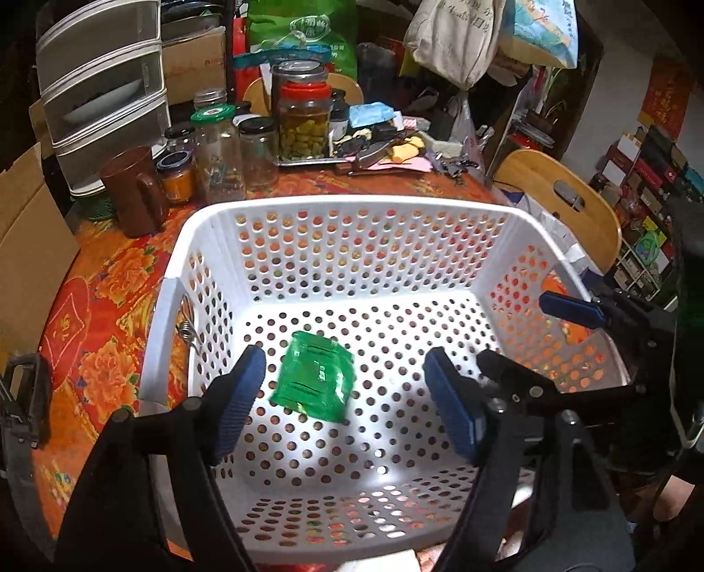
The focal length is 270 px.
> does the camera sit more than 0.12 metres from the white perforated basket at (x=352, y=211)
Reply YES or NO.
YES.
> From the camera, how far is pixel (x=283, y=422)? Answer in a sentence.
From where the picture was taken, pixel (x=283, y=422) is about 0.194 metres away.
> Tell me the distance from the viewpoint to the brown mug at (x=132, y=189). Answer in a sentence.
Looking through the camera, the brown mug at (x=132, y=189) is about 0.261 metres away.
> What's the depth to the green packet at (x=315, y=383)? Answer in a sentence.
Relative to the camera, the green packet at (x=315, y=383) sits at a depth of 0.208 metres.
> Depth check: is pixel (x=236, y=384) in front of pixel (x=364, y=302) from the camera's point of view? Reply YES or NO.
YES.
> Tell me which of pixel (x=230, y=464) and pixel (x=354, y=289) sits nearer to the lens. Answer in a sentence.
Of pixel (x=230, y=464) and pixel (x=354, y=289), the one in front from the camera's view is pixel (x=230, y=464).
